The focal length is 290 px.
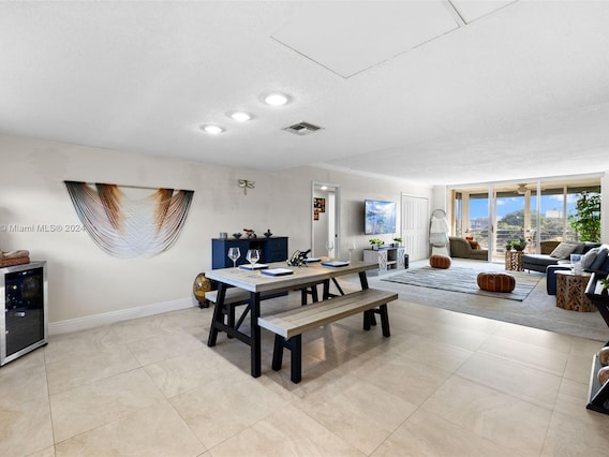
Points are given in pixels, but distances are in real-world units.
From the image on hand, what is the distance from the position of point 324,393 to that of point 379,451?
59cm

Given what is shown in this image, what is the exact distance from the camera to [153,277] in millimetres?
3884

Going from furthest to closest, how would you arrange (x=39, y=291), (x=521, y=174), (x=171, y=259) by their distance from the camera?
(x=521, y=174) → (x=171, y=259) → (x=39, y=291)

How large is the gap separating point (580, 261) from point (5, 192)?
26.1ft

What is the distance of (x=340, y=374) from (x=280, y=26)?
2423 millimetres

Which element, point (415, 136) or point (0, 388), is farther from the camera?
point (415, 136)

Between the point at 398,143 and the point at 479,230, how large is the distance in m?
7.74

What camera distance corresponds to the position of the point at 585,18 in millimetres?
1389

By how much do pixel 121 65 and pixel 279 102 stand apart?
1045 mm

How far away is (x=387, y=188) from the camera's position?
7.97 metres

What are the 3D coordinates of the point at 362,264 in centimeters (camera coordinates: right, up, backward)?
(67, -42, -340)

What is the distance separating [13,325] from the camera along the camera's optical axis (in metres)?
2.53

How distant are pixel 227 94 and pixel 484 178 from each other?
7.97 metres

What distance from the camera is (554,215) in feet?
26.5

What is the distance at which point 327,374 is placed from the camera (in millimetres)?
2397

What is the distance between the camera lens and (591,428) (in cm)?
184

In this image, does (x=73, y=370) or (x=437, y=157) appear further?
(x=437, y=157)

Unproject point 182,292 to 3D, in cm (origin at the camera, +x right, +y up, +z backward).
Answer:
(-178, -93, -415)

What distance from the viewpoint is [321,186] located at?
6193mm

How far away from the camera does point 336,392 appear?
2159 mm

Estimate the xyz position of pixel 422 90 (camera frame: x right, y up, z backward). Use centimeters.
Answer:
(83, 97, -208)

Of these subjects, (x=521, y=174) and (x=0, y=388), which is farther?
(x=521, y=174)

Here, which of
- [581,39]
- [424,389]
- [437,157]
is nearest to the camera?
[581,39]
